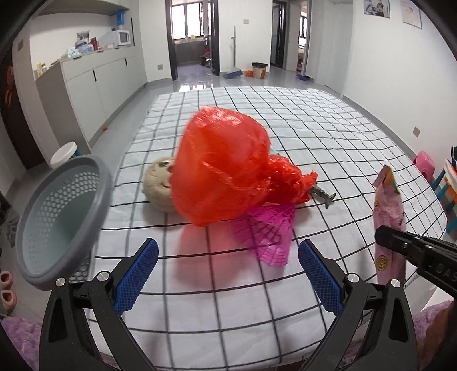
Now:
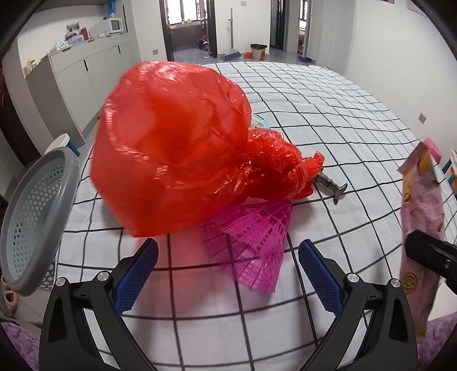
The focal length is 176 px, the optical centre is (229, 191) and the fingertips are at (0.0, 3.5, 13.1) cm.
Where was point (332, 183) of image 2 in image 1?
[323, 193]
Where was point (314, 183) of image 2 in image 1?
[310, 193]
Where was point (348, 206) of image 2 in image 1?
[336, 210]
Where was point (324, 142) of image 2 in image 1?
[319, 162]
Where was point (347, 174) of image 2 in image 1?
[336, 186]
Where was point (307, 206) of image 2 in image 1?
[306, 209]
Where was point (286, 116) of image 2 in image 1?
[289, 141]
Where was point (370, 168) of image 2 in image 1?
[355, 182]
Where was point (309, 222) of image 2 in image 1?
[308, 220]
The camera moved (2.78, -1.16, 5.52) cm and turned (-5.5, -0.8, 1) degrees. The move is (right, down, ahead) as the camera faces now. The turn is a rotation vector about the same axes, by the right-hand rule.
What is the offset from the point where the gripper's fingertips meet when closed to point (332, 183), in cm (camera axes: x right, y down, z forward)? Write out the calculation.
Same point in image 1: (323, 193)
Lens distortion: too large to triangulate
Estimated depth ≈ 14.8 cm
Right of the camera ≈ 9.9 cm
Down from the camera ≈ -0.7 cm
From the fingertips = (right, down, depth) − fingertips = (9.9, -0.7, 14.8) − (0.0, 3.5, 13.1) = (9.9, -4.2, 1.7) cm
Between the fingers? no
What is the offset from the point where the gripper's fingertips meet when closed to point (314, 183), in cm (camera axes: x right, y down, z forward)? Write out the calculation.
Same point in image 1: (310, 193)
Lens distortion: small
With the camera's turn undone = (310, 193) rotated by (5.5, 0.8, -1) degrees = (313, 175)
Shift in y = 175 − 183 = -8 px, too small to triangulate
Estimated depth ≈ 16.1 cm
Right of the camera ≈ 8.5 cm
Down from the camera ≈ -0.8 cm
From the fingertips = (right, down, depth) − fingertips = (8.5, -0.8, 16.1) − (0.0, 3.5, 13.1) = (8.5, -4.3, 3.0) cm
Between the fingers? no
